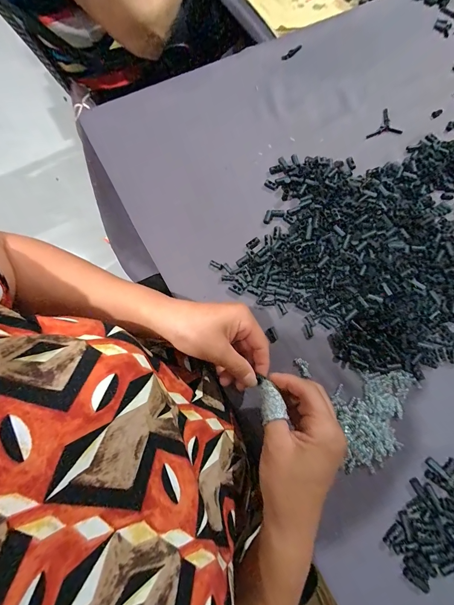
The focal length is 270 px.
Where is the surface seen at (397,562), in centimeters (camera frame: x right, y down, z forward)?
(18.4, 28.0, 29.6)

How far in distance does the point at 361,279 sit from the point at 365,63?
40.3 centimetres

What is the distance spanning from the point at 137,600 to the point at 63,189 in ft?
3.99

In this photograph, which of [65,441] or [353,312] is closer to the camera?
[65,441]

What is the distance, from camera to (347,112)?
443 mm

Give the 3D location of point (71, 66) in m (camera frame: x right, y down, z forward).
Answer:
(-0.319, -0.485, 0.561)

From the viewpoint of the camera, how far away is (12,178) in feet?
3.50

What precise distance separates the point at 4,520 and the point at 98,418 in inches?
2.45

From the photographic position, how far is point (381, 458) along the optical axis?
315 mm

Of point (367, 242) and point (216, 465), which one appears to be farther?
point (367, 242)

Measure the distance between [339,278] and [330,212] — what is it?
0.318 ft

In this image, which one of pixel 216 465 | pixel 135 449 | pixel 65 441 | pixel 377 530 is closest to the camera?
pixel 65 441

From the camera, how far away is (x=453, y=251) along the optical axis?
367 mm

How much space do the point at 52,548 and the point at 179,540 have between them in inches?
3.10

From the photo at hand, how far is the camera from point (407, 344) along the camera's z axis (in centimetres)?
34.1

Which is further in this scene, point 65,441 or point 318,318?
point 318,318

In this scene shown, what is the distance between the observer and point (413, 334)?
343 millimetres

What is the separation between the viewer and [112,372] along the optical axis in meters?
0.20

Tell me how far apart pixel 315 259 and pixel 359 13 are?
549mm

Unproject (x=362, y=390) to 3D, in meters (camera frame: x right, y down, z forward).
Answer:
(0.166, 0.107, 0.334)

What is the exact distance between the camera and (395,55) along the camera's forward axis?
482 millimetres

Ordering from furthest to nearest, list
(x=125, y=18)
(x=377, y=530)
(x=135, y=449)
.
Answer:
(x=125, y=18) → (x=377, y=530) → (x=135, y=449)

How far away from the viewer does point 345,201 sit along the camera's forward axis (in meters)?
0.38
